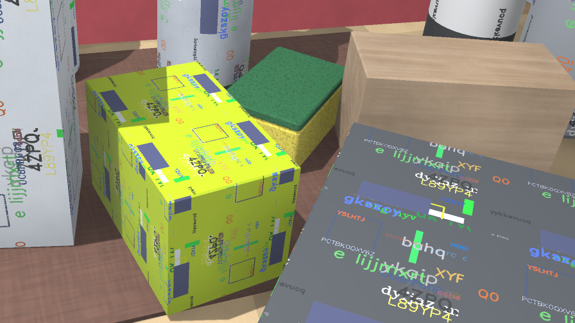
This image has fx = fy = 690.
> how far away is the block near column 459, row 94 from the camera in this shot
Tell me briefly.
Roughly 41cm.
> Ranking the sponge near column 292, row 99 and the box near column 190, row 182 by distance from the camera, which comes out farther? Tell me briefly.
The sponge is farther.
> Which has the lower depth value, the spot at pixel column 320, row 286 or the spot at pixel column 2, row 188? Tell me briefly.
The nearer one is the spot at pixel column 320, row 286.
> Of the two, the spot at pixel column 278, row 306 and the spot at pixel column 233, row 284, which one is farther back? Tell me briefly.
the spot at pixel column 233, row 284
